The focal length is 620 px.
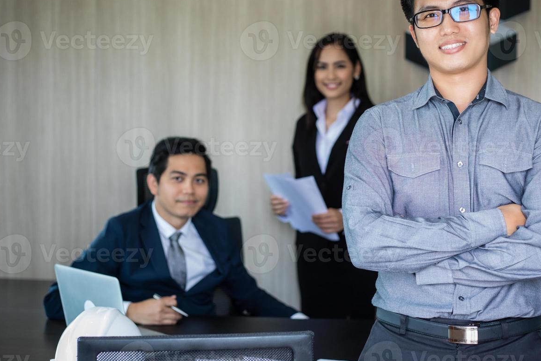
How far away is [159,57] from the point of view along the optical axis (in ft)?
12.7

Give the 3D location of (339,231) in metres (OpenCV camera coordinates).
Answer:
(0.35, 0.26, 3.14)

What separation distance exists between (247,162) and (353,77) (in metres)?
0.95

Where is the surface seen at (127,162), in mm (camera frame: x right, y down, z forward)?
(-908, -116, 3944)

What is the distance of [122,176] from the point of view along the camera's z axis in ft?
13.0

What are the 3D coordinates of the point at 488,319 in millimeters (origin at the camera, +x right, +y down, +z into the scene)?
(478, 304, 1349)

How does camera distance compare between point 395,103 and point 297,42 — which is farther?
point 297,42

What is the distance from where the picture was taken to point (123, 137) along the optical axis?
3.93m

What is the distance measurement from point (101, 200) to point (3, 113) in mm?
852

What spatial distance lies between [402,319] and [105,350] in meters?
0.68

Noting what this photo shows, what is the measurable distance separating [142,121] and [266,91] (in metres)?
0.81

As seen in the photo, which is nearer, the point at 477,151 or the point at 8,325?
the point at 477,151

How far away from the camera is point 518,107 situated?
150cm

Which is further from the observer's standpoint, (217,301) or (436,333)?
(217,301)

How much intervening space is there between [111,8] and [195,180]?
174cm

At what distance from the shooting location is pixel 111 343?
98 cm

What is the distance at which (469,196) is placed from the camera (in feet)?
4.78

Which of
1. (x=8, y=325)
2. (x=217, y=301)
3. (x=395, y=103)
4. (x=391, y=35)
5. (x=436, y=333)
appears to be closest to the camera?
(x=436, y=333)

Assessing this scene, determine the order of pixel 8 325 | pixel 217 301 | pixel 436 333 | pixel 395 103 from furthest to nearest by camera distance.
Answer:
pixel 217 301 > pixel 8 325 > pixel 395 103 > pixel 436 333

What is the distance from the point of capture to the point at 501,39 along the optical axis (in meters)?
3.55

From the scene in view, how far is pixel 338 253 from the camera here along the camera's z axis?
3.23 metres

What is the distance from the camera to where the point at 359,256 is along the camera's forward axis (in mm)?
1466

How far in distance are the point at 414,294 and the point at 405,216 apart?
210 millimetres
